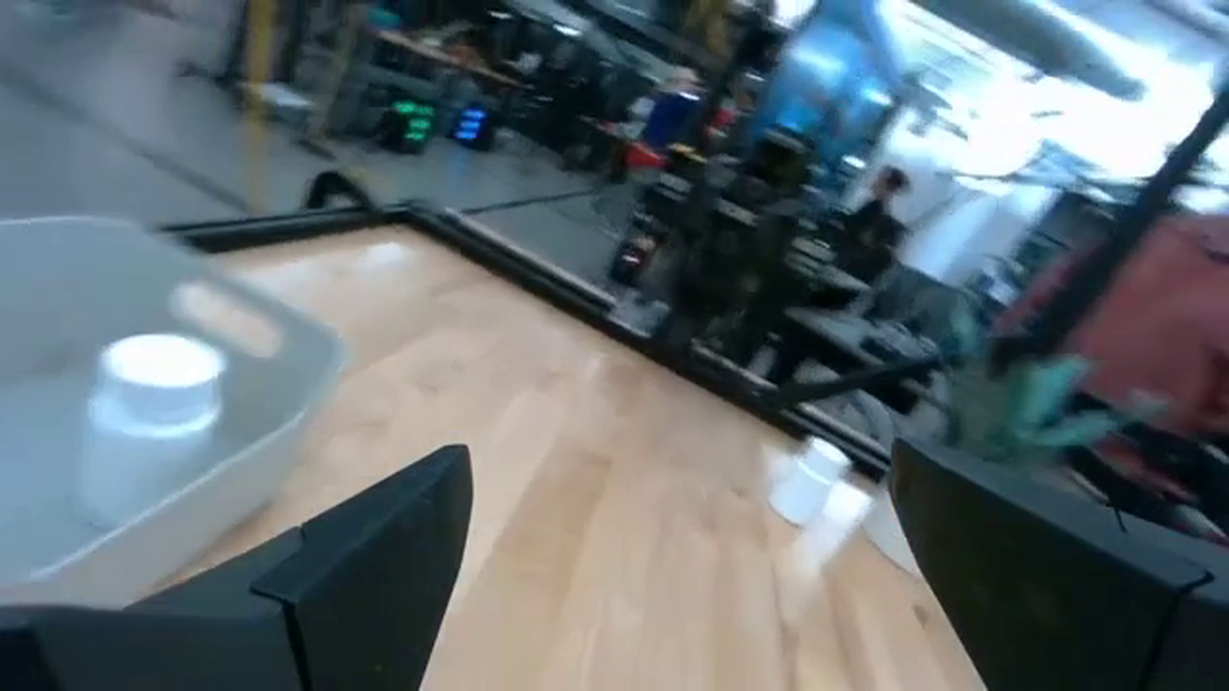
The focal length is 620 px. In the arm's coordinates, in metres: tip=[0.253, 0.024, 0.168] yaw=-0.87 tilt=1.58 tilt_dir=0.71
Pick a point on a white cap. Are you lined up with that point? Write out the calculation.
White cap: pixel (160, 367)
Going straight down, the gripper lands: below the image
Gap right in the image ≈ -0.150 m
Gap up in the image ≈ 0.120 m
Image right, in the arm's axes = (cos(yaw), sin(yaw)) = (cos(-0.87), sin(-0.87)) = (0.645, -0.764)
Image up, in the arm's axes = (-sin(yaw), cos(yaw)) = (0.764, 0.645)
Move = gap right * image right + gap up * image up = -0.150 * (0.645, -0.764) + 0.120 * (0.764, 0.645) = (-0.005, 0.192) m
Target = tip + move = (0.253, 0.024) + (-0.005, 0.192) = (0.248, 0.216) m
Distance to move = sqrt((-0.005)^2 + 0.192^2) = 0.192 m
Lined up (within 0.02 m)? 0.192 >= 0.02, so no
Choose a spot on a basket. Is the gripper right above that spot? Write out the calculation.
Basket: pixel (100, 279)
Going straight down, the gripper lands: below the image
Gap right in the image ≈ -0.226 m
Gap up in the image ≈ 0.192 m
Image right, in the arm's axes = (cos(yaw), sin(yaw)) = (cos(-0.87), sin(-0.87)) = (0.645, -0.764)
Image up, in the arm's axes = (-sin(yaw), cos(yaw)) = (0.764, 0.645)
Move = gap right * image right + gap up * image up = -0.226 * (0.645, -0.764) + 0.192 * (0.764, 0.645) = (0.001, 0.297) m
Target = tip + move = (0.253, 0.024) + (0.001, 0.297) = (0.254, 0.321) m
Distance to move = sqrt(0.001^2 + 0.297^2) = 0.297 m
Lined up (within 0.02 m)? 0.297 >= 0.02, so no
